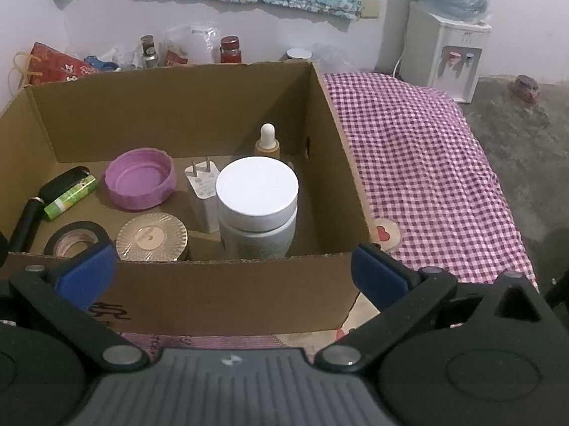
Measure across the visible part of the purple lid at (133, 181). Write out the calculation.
Real size ≈ 7.4 cm
Edge pixels: (107, 190), (174, 168)
Size in the image = √((174 − 107)² + (190 − 168)²) = 71 px
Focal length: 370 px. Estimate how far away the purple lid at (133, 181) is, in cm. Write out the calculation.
Distance from the camera = focal length × real size / size in the image = 370 × 7.4 / 71 = 38.6 cm
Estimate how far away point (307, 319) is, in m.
0.242
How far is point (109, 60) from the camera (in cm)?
143.0
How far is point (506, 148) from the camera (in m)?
1.125
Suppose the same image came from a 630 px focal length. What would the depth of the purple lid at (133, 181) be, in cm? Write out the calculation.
Distance from the camera = focal length × real size / size in the image = 630 × 7.4 / 71 = 65.7 cm
